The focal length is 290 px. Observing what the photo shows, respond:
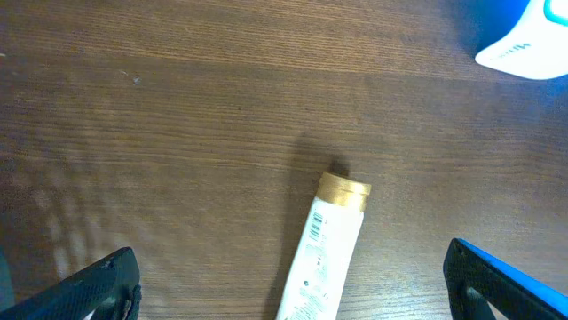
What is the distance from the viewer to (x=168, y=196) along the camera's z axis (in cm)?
29.5

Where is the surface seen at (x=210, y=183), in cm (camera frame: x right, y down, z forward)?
(-7.6, 2.3, 29.6)

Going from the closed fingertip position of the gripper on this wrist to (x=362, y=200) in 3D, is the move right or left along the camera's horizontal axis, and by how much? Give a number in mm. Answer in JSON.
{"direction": "right", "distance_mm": 73}

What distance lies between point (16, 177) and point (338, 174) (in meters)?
0.324

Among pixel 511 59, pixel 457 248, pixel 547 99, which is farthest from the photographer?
pixel 547 99

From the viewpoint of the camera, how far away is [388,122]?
30.3cm

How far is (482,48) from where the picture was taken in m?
0.303

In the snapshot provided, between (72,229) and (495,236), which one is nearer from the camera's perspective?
(72,229)

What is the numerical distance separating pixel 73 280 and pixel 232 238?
23.7cm

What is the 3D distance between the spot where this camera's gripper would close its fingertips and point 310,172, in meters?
0.210

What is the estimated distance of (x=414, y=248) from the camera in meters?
0.317

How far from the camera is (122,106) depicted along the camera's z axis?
0.284 meters

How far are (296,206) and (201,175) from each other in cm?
10.3

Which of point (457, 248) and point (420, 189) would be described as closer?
point (457, 248)

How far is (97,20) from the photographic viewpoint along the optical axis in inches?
10.87

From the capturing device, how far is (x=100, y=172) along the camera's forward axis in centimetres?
28.8

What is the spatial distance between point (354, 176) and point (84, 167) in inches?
10.85

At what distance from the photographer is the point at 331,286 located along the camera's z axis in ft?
0.872

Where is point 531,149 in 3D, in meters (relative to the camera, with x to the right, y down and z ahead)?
(0.273, -0.012, 0.316)

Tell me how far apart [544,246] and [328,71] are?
0.317m

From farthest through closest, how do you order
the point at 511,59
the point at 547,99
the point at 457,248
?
the point at 547,99
the point at 511,59
the point at 457,248

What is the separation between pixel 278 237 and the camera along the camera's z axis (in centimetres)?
30.6

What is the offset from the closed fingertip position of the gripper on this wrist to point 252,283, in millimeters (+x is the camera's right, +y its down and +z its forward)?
(-34, 97, 213)

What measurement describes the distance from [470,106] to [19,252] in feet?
1.618

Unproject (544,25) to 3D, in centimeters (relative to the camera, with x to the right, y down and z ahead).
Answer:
(21.7, -11.3, 23.9)

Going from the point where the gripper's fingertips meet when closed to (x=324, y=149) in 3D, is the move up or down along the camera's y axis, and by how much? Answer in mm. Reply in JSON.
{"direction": "up", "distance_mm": 45}
